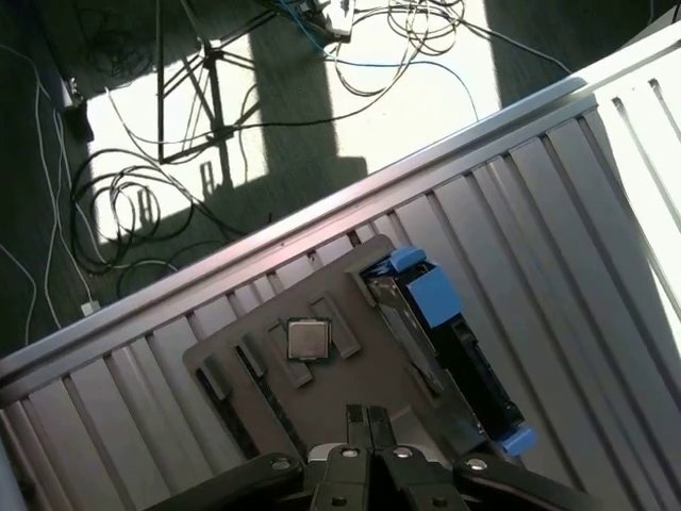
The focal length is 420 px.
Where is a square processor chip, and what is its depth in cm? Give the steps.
Location: (308, 339)
Edges: (287, 340), (331, 340)
Span in the image = 331 - 287 = 44 px
Actual span ≈ 3.6 cm
Depth = focal length * actual span / span in the image = 420 * 3.6 / 44 = 34.4 cm
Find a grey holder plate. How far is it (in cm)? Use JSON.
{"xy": [245, 350], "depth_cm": 33.9}
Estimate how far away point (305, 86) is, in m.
1.231
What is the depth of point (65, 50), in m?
1.203
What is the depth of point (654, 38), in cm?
39.4
